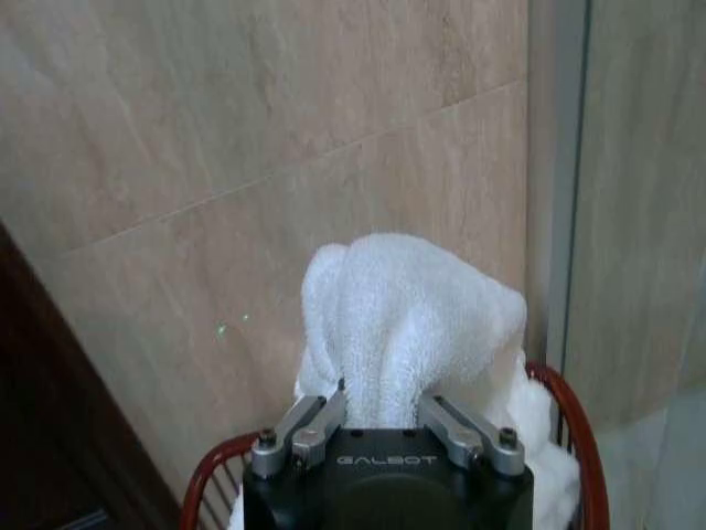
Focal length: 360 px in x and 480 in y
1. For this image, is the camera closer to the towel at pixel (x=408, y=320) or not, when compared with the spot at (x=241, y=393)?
yes
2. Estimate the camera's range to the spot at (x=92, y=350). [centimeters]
36.5cm
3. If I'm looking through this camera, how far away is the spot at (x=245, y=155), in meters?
0.319m
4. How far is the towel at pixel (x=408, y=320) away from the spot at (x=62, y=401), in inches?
14.9in
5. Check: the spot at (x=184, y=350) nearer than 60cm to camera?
yes
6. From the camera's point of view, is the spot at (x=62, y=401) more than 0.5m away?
no
